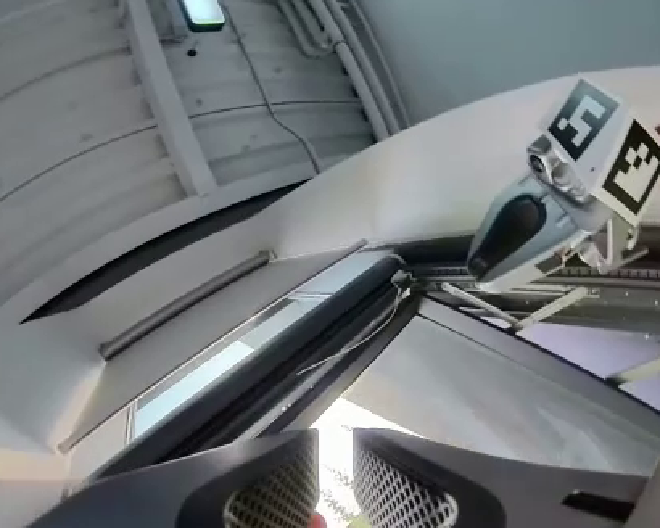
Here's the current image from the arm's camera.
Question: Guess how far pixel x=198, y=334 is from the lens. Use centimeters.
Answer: 44.2 centimeters

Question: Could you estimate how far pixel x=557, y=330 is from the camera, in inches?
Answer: 12.6 inches

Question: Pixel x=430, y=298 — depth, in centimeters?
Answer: 47.6 centimeters

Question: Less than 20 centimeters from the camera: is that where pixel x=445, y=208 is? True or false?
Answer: False

